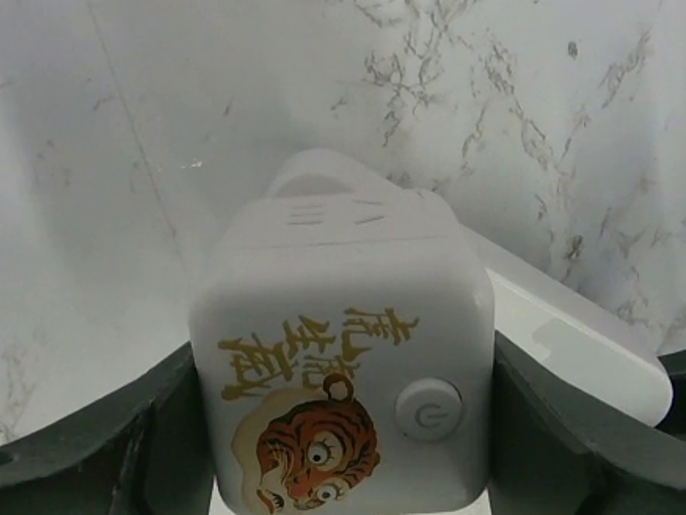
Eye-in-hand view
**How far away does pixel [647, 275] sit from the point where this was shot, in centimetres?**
Close to 29.7 cm.

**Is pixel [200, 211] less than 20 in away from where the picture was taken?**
Yes

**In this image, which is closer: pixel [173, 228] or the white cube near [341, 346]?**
Going with the white cube near [341, 346].

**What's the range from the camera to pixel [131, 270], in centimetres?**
18.7 cm or so.

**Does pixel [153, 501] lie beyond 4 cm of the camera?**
Yes

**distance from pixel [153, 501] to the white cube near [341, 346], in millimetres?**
Straight line: 39 mm.

